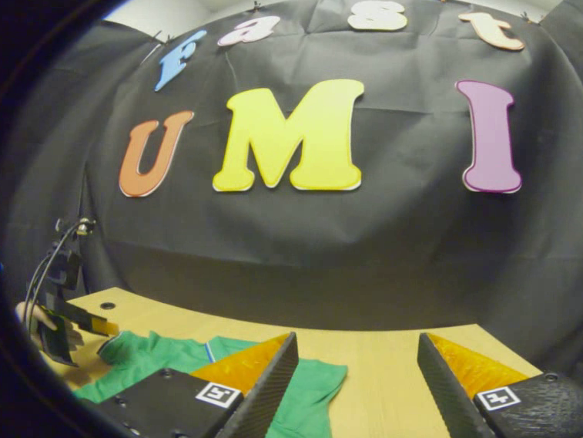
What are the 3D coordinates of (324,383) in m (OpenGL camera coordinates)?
(0.031, -0.289, -0.308)

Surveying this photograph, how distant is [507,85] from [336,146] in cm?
51.2

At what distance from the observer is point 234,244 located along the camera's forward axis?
0.546m

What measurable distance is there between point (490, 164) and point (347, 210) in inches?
12.67

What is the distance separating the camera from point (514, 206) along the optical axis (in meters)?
0.365

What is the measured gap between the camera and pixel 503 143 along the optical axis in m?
0.362

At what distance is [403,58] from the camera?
0.493 metres

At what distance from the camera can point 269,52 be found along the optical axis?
2.017 feet

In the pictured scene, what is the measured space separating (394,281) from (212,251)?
411mm

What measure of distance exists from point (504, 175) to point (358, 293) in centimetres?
42.6

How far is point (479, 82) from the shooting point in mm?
378

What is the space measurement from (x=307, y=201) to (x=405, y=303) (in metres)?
0.325

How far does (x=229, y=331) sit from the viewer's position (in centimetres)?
50.6

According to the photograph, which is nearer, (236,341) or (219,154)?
(236,341)

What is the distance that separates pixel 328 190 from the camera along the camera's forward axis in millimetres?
496

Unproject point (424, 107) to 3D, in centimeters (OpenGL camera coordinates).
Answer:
(27.8, 29.4, -44.9)

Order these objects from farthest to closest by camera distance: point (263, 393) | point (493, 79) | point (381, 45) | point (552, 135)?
point (381, 45)
point (493, 79)
point (552, 135)
point (263, 393)

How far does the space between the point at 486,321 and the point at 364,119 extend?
61.6cm

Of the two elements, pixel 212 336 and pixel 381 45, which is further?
pixel 381 45

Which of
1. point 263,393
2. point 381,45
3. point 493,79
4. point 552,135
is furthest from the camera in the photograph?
point 381,45

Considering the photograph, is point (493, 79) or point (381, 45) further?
point (381, 45)

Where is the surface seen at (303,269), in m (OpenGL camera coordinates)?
(0.021, -0.118, -0.506)

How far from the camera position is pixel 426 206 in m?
0.430
